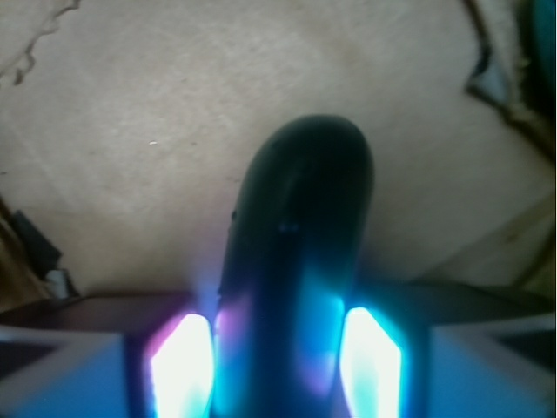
d_depth(the spot at pixel (x=155, y=268), the plastic pickle seen at (x=296, y=236)) = 0.9 inches
the spot at pixel (x=36, y=277) / the plastic pickle seen at (x=296, y=236) distance = 2.4 inches
the spot at pixel (x=468, y=160) distance to camera = 2.2 inches
distance between the spot at pixel (x=322, y=225) and the spot at pixel (x=155, y=268) = 1.6 inches
the spot at pixel (x=385, y=121) camera distance = 2.2 inches
the spot at pixel (x=229, y=29) camera distance = 2.1 inches
